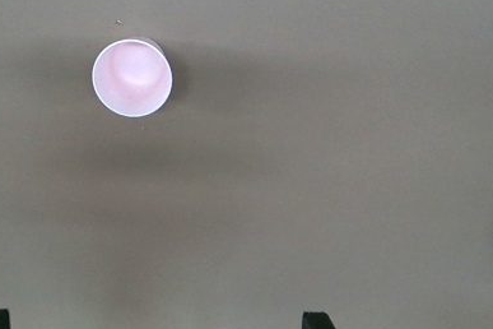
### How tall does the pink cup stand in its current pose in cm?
about 6.7 centimeters

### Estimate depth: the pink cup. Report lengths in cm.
about 55.5 centimeters

